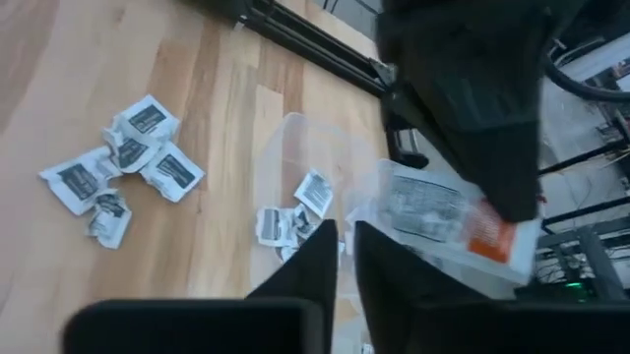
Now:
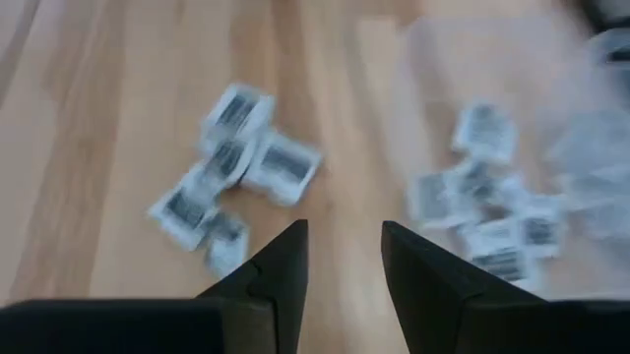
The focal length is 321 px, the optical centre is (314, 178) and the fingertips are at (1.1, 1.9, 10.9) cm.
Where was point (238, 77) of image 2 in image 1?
[155, 92]
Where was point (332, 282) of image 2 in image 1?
[186, 265]
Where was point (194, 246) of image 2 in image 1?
[80, 212]
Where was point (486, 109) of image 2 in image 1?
[319, 179]
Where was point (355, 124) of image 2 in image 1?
[235, 161]
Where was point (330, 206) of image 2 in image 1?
[200, 211]
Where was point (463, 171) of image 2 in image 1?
[296, 212]
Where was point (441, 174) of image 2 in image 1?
[281, 210]
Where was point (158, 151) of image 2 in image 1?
[64, 126]
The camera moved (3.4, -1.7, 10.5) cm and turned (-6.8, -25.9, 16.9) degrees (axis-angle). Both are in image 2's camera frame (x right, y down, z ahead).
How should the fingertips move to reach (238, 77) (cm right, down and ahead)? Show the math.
In image 1: (155, 92)
Lens distortion: small
With the camera's turn undone = (155, 92) rotated by (6.8, 25.9, -16.9) degrees = (286, 89)
Disparity in x = 286 − 238 = 48 px
Pixels from centre = 286 − 314 = -28 px
Depth = (focal length × move right − pixels from centre × move ahead) / disparity = (321 × 3.4 − (-28) × 10.5) / 48 = (1091.4 − (-294)) / 48 = 1385.4 / 48 = 28.9 cm
Right of the camera = (x − centre x) × depth / focal length = (238 − 314) × 28.9 / 321 = -6.8 cm
Down from the camera = (y − centre y) × depth / focal length = (77 − 178) × 28.9 / 321 = -9.1 cm
From the fingertips = (right, down, depth) − fingertips = (-6.8, -9.1, 28.9) − (1.1, 1.9, 10.9) = (-7.9, -11.0, 18.0) cm
Would closing now pinch that exact spot? no
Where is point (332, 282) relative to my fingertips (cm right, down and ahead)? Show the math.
In image 1: (186, 265)
Lens distortion: small
With the camera's turn undone = (186, 265) rotated by (6.8, 25.9, -16.9) degrees = (359, 232)
Disparity in y = 232 − 282 = -50 px
Pixels from centre = 232 − 178 = 54 px
Depth = (focal length × move down − pixels from centre × move ahead) / disparity = (321 × (-1.7) − 54 × 10.5) / (-50) = (-545.7 − 567) / (-50) = -1112.7 / (-50) = 22.3 cm
Right of the camera = (x − centre x) × depth / focal length = (332 − 314) × 22.3 / 321 = 1.3 cm
Down from the camera = (y − centre y) × depth / focal length = (282 − 178) × 22.3 / 321 = 7.2 cm
From the fingertips = (right, down, depth) − fingertips = (1.3, 7.2, 22.3) − (1.1, 1.9, 10.9) = (0.2, 5.3, 11.4) cm
Would closing now pinch that exact spot? no
